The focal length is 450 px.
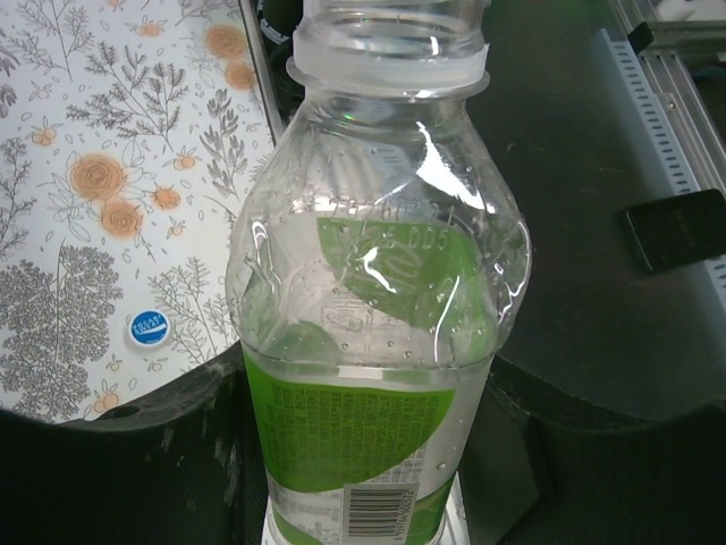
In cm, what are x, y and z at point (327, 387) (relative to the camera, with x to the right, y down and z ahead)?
(-0.6, 2.0, 7.9)

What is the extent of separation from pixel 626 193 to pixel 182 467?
1.900 feet

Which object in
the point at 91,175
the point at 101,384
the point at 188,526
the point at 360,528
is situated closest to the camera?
the point at 188,526

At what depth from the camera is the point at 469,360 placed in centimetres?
7.9

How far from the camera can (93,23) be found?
395mm

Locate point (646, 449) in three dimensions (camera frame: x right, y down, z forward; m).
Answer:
(0.030, 0.018, 0.046)

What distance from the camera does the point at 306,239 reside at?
0.254 ft

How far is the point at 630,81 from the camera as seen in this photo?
0.58 metres

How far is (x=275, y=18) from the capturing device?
41.3 cm

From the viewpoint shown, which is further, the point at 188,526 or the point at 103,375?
the point at 103,375

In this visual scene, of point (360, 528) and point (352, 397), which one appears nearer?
point (352, 397)

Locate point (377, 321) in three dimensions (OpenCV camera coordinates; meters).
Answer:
(0.003, 0.008, 0.075)

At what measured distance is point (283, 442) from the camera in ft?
0.30

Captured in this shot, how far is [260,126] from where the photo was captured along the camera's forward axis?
1.350 ft

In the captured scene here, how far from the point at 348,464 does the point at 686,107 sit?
702 mm

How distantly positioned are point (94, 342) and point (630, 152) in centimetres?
60.4

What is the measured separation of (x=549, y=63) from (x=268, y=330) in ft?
1.97

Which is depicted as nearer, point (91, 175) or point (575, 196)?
point (91, 175)

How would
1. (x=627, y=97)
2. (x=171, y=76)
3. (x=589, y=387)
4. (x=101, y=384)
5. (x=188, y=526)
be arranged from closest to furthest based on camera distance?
(x=188, y=526) → (x=101, y=384) → (x=171, y=76) → (x=589, y=387) → (x=627, y=97)

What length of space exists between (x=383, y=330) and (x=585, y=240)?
0.47m

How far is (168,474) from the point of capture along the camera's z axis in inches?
2.53

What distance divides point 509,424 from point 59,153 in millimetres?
405

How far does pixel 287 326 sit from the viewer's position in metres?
0.08
